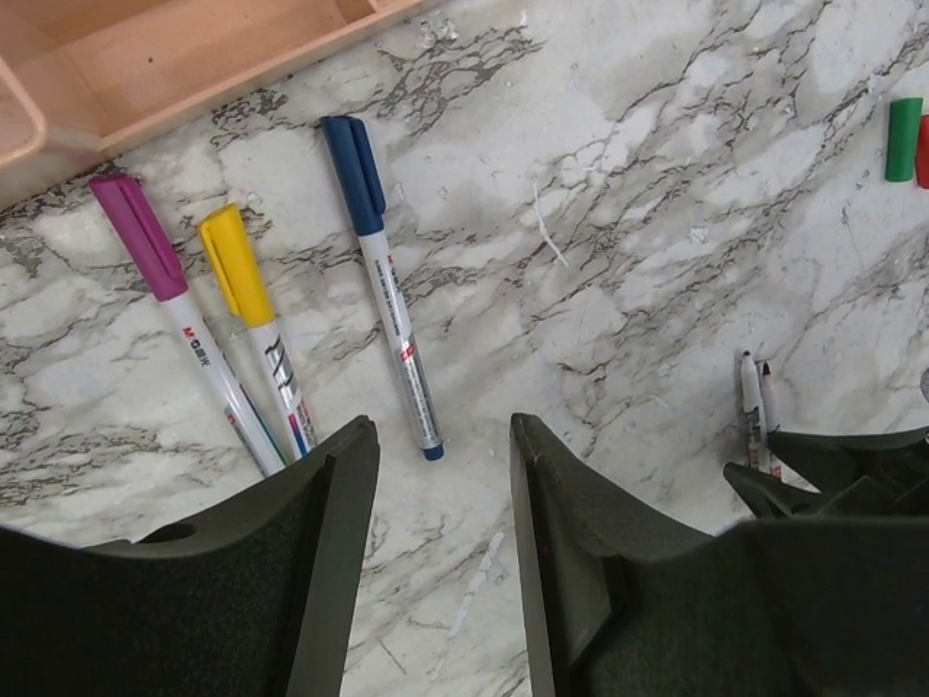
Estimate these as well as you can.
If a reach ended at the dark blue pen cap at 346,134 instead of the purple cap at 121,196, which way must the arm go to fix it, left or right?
left
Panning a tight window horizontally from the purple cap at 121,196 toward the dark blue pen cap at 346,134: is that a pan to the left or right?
right
